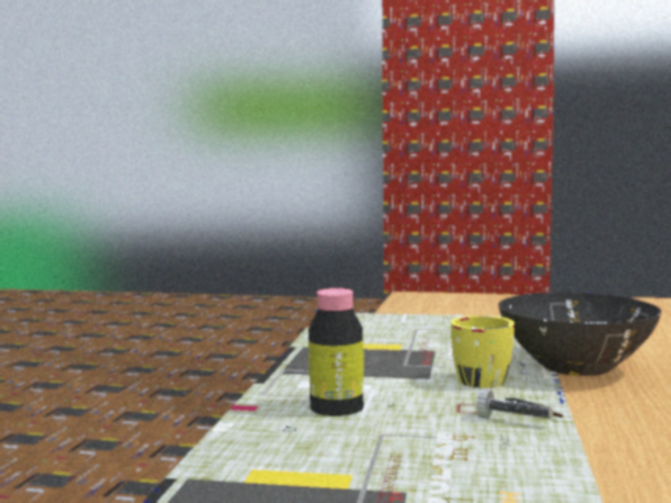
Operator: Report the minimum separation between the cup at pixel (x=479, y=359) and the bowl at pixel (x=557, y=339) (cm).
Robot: 0.7
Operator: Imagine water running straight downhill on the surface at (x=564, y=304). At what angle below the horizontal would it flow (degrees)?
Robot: 67
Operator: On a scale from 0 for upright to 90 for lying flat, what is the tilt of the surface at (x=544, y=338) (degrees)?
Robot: 29
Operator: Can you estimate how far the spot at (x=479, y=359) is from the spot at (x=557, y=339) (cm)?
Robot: 7.7
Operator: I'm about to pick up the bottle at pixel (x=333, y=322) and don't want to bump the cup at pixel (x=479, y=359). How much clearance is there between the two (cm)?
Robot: 10.2
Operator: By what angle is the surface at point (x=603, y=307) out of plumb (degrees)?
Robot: 23
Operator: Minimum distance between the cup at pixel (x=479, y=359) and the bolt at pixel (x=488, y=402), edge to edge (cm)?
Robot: 6.2
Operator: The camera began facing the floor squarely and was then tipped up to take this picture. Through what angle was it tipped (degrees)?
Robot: 83
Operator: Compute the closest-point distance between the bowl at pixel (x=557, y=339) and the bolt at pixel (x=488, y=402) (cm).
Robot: 10.6
